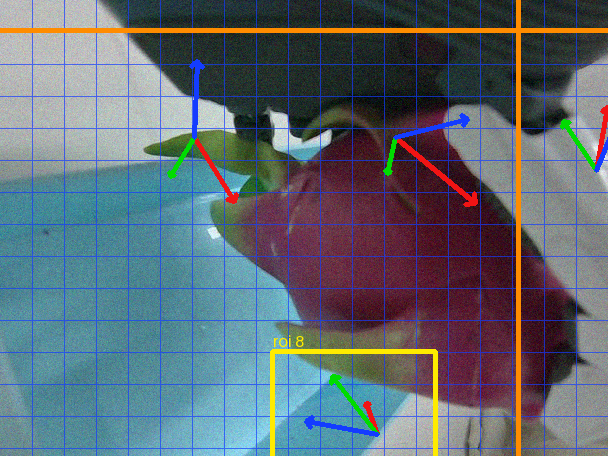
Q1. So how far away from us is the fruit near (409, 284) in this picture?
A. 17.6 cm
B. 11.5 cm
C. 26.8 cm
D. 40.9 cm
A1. B.

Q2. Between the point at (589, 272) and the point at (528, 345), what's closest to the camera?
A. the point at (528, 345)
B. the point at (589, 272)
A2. B.

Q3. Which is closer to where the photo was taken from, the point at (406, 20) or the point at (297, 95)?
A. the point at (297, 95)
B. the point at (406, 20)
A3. B.

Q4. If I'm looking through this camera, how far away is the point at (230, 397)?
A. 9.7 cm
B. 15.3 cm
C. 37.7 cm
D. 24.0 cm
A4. C.

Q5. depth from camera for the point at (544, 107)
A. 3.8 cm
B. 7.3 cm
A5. B.

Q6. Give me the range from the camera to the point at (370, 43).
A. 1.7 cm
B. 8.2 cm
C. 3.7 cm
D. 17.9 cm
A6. B.

